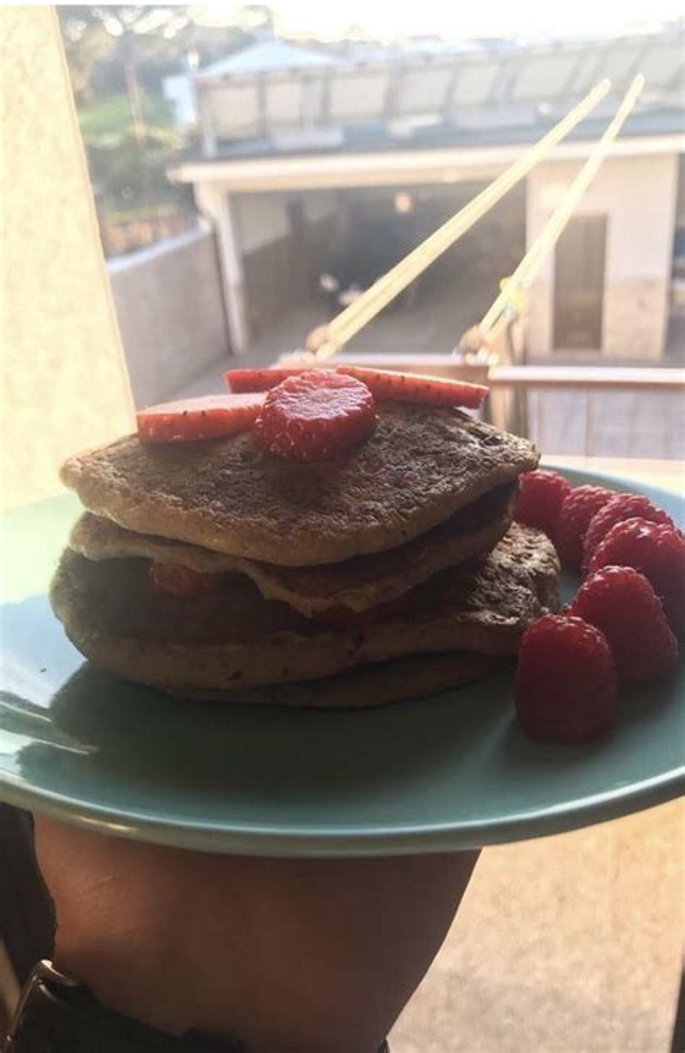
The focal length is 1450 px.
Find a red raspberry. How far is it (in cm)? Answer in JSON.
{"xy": [565, 681], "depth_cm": 28.2}
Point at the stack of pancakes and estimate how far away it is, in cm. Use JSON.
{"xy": [308, 564], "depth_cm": 29.1}
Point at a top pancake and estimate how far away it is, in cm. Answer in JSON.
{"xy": [305, 494], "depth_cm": 30.1}
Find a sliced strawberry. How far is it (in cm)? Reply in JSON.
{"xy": [416, 387], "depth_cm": 33.5}
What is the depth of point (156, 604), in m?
0.32
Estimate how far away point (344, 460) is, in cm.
31.0
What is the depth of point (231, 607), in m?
0.31
